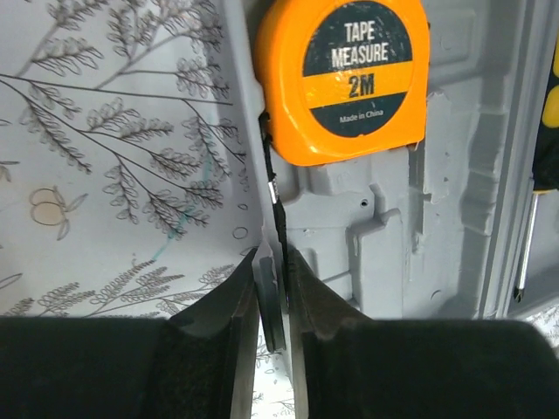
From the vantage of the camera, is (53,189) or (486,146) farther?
(486,146)

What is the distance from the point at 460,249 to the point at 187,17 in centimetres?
17.4

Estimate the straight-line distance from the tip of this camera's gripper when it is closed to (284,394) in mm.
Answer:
95

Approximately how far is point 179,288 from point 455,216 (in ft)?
0.464

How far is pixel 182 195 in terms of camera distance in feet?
0.423

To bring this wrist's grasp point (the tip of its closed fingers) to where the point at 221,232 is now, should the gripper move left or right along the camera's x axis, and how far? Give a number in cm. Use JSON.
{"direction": "left", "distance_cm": 2.1}

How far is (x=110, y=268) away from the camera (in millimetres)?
129

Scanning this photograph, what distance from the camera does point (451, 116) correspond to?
149 mm

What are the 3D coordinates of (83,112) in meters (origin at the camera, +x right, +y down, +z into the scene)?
(-0.063, -0.033, 0.107)

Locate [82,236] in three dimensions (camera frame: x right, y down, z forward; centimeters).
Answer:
(-7.2, 0.8, 12.1)

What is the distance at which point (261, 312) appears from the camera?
122mm

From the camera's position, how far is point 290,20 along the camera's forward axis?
93mm

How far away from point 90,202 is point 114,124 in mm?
29

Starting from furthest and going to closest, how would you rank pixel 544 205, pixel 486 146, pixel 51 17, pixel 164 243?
pixel 544 205 > pixel 486 146 > pixel 164 243 > pixel 51 17

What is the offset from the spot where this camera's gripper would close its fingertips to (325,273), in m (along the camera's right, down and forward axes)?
(0.023, 0.008, 0.005)

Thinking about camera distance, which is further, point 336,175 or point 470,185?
point 470,185

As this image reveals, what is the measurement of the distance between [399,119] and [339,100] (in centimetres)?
2.5

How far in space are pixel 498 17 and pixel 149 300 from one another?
0.184 meters

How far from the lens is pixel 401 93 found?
11.1 cm

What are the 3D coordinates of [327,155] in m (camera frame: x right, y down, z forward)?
(0.015, -0.019, 0.113)

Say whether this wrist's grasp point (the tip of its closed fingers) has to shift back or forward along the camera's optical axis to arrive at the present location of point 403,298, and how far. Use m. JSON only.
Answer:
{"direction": "forward", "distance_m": 0.031}

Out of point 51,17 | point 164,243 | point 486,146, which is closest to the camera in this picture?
point 51,17

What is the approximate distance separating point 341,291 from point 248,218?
0.189ft

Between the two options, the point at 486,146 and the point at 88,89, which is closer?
the point at 88,89

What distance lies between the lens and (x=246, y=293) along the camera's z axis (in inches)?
3.71

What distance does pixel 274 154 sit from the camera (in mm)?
129

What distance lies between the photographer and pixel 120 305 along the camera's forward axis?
13.7 cm
